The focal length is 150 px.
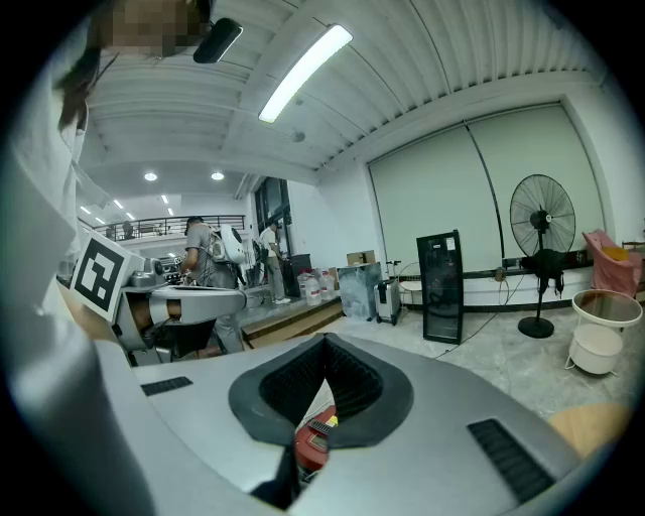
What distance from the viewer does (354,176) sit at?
259.1 cm

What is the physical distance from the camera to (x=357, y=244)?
9.059ft

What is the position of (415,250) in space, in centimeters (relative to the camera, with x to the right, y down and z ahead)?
(143.8, -15.9, 221.8)

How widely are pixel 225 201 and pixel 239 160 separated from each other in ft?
19.60

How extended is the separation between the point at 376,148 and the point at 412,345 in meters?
2.91

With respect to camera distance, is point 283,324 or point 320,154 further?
point 320,154

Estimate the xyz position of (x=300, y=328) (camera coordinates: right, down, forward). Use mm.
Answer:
(-348, 951, 2013)

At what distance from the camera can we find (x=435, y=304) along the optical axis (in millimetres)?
1246

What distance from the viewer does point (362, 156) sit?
240.0 centimetres

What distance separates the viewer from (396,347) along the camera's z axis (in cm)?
135.1

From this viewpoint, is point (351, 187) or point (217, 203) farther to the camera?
point (217, 203)

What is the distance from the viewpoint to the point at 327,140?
222.3 centimetres

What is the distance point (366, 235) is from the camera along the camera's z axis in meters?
2.61

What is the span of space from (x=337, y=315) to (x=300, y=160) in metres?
2.97

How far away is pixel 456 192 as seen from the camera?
165.2cm

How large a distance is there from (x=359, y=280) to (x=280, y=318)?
1.30 m

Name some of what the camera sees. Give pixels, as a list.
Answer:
- red vacuum (314, 440)
